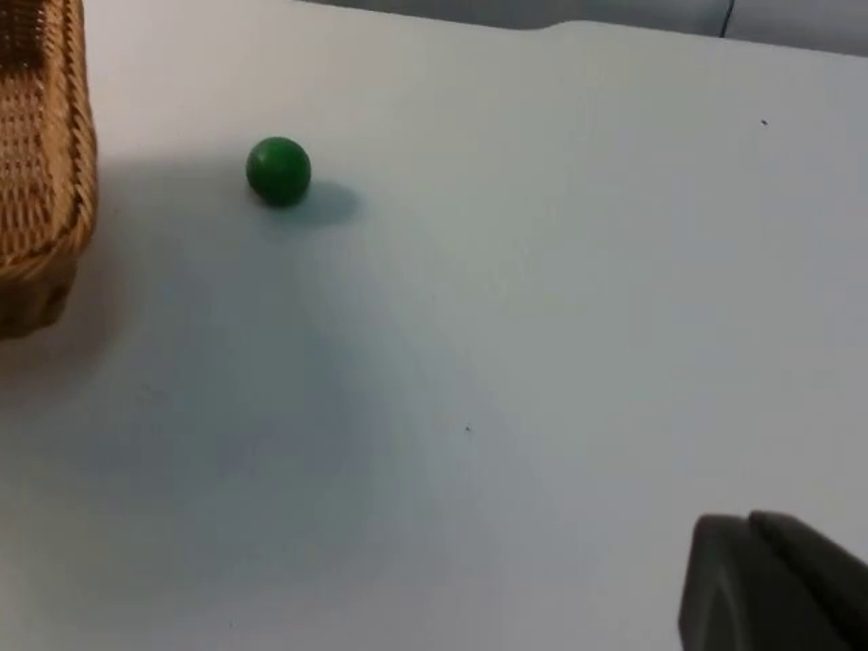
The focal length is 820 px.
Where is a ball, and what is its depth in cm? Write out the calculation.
Position in the image: (278, 170)
Edges: (278, 137), (278, 208)
Size in pixels = 208 - 137 = 71 px
Real size ≈ 4.6 cm
Distance = focal length * real size / size in pixels = 820 * 4.6 / 71 = 53.1 cm
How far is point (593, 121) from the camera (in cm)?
62.1
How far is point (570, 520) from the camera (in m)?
0.42
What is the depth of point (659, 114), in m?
0.63
